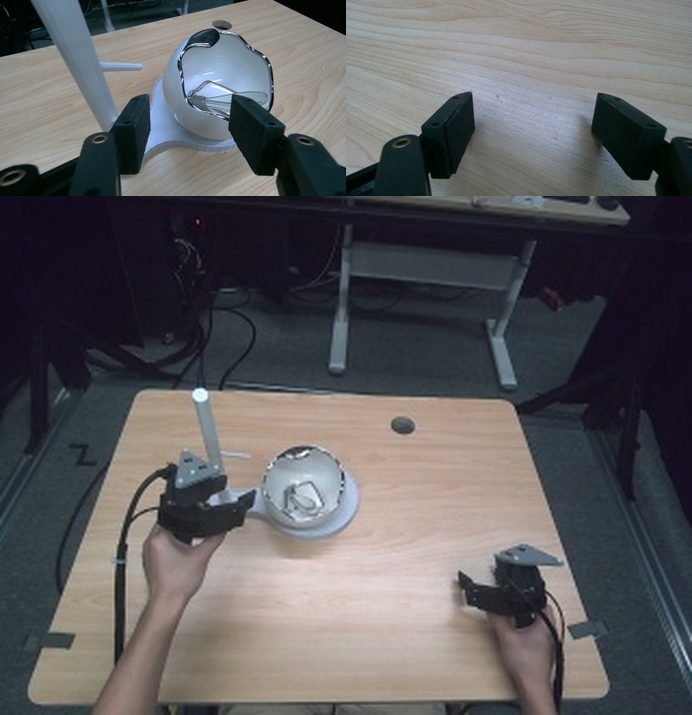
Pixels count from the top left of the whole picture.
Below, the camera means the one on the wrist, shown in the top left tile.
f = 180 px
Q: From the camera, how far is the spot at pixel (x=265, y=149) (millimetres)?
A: 74 millimetres.
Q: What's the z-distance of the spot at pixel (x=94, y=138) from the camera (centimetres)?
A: It's about 6.8 centimetres away.
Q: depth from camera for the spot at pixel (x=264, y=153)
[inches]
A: It's 2.9 inches away.
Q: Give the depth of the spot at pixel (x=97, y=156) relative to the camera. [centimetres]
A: Depth: 5.9 centimetres.
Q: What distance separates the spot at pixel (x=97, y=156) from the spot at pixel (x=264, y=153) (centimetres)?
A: About 6.6 centimetres, straight-line.
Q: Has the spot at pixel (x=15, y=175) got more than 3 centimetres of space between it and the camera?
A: Yes
